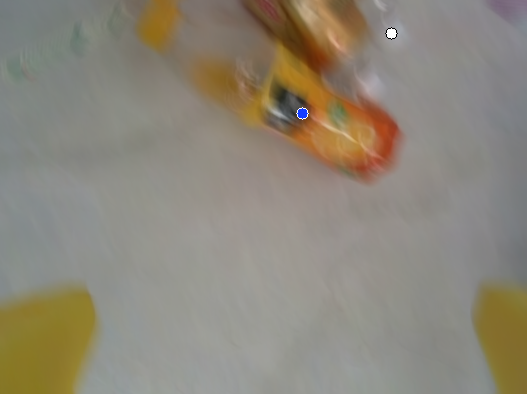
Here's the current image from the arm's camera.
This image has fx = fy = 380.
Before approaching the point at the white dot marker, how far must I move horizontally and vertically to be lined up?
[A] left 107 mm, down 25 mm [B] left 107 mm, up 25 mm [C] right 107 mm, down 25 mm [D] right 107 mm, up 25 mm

[D] right 107 mm, up 25 mm

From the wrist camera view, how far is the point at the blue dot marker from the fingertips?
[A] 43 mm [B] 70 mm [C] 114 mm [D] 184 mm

[D] 184 mm

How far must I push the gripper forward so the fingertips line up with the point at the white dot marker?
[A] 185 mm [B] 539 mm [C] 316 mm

[C] 316 mm

